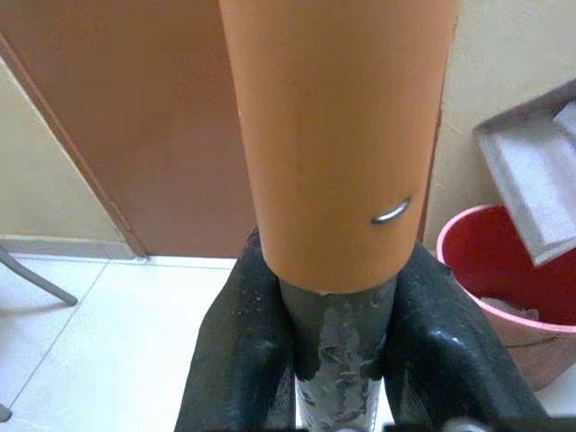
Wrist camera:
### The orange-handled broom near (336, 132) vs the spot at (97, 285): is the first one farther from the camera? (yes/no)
No.

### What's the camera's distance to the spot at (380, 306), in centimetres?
Approx. 6.3 centimetres.

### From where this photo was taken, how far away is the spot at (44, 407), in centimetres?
Approx. 88.4 centimetres.

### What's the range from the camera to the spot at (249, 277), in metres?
Approx. 0.068 metres.

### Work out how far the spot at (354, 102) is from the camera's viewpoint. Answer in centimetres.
Approx. 5.3 centimetres.

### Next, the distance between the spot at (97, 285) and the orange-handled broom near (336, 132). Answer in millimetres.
Approx. 1209 millimetres.

